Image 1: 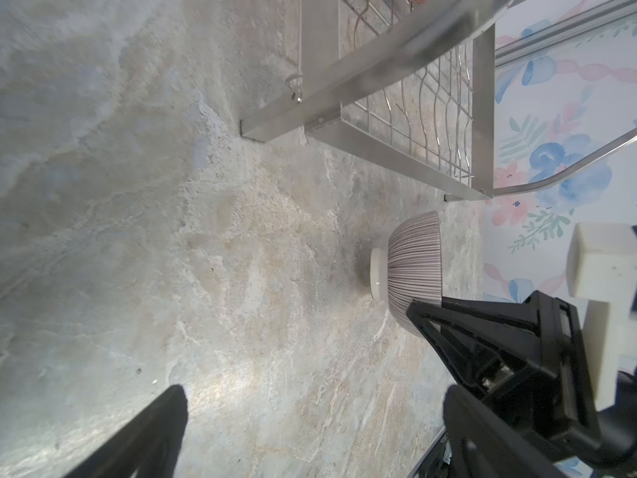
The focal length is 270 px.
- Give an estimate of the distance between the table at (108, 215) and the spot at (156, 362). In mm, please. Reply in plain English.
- 76 mm or so.
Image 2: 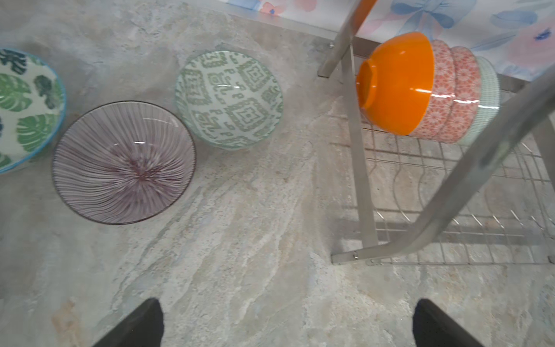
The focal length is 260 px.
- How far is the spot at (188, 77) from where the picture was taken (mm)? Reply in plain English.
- About 299 mm from the camera.
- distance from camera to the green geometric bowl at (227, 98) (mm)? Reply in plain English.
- Roughly 343 mm from the viewpoint.
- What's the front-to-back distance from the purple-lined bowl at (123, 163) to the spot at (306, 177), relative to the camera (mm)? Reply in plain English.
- Depth difference is 60 mm.
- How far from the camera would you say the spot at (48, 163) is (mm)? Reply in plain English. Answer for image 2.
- It's roughly 283 mm from the lens.
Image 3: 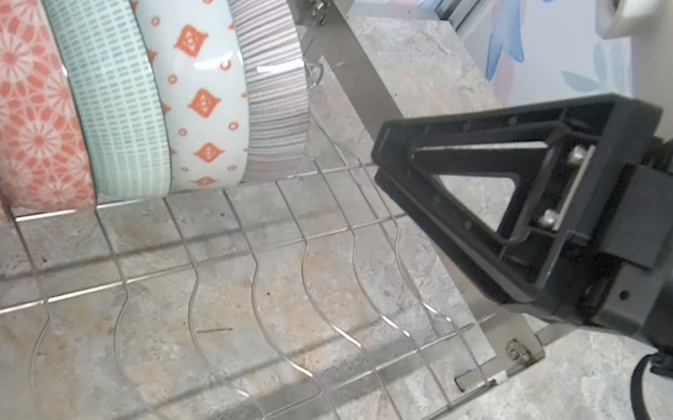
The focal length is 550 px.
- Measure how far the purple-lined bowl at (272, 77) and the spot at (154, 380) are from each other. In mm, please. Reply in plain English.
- 153 mm or so.
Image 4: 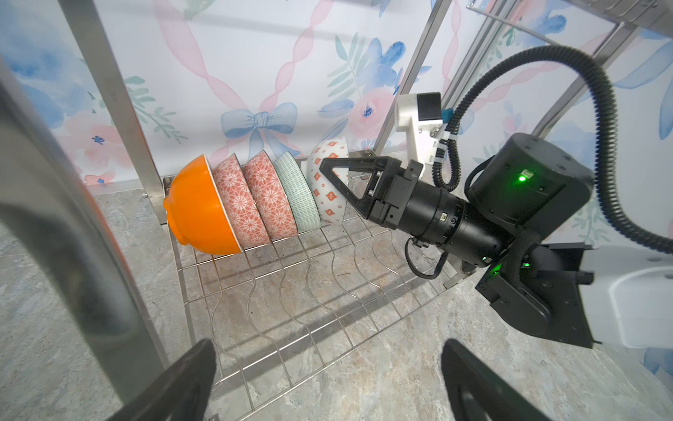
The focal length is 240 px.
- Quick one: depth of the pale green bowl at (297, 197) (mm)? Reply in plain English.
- Roughly 292 mm.
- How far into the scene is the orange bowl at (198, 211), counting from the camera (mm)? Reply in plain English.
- Around 239 mm.
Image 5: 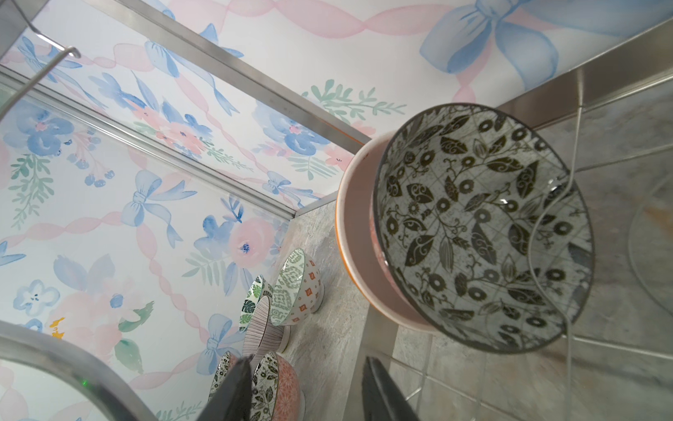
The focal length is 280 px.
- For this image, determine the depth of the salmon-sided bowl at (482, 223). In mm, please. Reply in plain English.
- 193 mm.
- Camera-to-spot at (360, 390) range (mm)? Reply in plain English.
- Roughly 198 mm from the viewpoint.
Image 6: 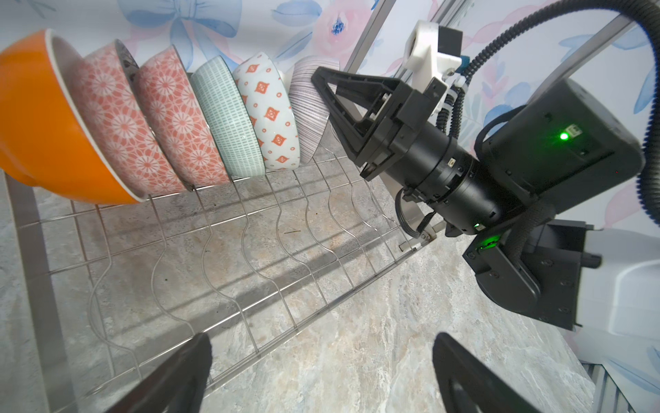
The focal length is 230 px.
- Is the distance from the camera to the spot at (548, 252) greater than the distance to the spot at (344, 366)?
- No
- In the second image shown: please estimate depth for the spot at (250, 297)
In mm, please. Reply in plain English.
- Around 287 mm.
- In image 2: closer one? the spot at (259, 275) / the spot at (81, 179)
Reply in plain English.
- The spot at (81, 179) is nearer.
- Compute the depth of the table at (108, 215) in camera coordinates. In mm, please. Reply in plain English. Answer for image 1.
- Roughly 131 mm from the viewpoint.
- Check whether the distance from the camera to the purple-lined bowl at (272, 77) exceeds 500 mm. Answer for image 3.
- No
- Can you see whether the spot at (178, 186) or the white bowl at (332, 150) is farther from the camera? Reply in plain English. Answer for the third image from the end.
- The white bowl at (332, 150) is farther.
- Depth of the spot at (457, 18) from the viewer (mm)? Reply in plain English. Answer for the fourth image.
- Around 501 mm.
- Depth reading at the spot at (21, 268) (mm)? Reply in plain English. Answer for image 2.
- It's about 251 mm away.
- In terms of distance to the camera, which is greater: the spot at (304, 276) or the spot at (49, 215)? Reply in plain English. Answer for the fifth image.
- The spot at (49, 215) is the more distant one.
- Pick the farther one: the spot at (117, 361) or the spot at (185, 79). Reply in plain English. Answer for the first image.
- The spot at (185, 79).
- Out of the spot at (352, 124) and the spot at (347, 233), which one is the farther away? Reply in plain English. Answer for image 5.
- Probably the spot at (352, 124).
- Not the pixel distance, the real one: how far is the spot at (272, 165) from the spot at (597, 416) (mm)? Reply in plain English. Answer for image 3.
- My estimate is 342 mm.
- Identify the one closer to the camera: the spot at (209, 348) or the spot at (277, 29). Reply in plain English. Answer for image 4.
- That's the spot at (209, 348).
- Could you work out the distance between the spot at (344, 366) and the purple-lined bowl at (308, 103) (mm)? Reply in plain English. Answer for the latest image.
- Just about 268 mm.
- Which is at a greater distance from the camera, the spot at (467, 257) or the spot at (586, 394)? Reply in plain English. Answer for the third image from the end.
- the spot at (586, 394)
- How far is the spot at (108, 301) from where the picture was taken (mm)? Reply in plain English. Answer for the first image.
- I'd say 131 mm.
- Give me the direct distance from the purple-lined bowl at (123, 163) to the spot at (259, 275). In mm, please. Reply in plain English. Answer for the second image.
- I get 184 mm.
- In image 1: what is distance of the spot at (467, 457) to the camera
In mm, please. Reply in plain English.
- 80 mm from the camera.
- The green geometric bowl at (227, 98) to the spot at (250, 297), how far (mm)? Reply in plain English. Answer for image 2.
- Straight line: 225 mm.
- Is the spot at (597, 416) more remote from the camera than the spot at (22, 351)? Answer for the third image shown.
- Yes
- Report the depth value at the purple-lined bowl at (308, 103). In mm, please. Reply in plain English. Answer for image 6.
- The purple-lined bowl at (308, 103) sits about 224 mm away.
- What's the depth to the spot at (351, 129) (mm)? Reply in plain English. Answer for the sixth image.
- 199 mm.
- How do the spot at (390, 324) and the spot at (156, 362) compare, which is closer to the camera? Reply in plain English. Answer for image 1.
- The spot at (156, 362) sits closer.
